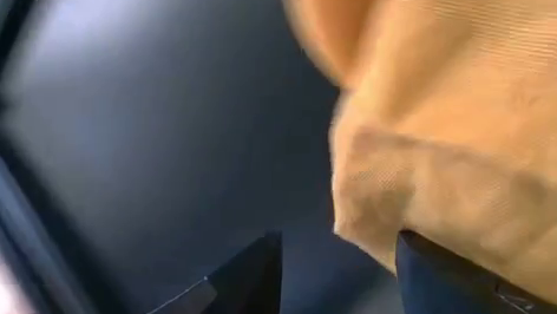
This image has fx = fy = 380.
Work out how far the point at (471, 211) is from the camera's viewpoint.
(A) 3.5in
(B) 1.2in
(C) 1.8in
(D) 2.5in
A
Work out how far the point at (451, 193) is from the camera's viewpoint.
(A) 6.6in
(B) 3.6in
B
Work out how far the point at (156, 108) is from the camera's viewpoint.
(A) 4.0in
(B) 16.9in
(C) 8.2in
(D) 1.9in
C
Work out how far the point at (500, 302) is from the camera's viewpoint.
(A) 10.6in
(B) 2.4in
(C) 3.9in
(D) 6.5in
B
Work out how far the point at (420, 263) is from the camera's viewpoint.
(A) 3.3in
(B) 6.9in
A
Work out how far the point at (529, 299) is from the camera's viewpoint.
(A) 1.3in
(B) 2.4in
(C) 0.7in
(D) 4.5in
B
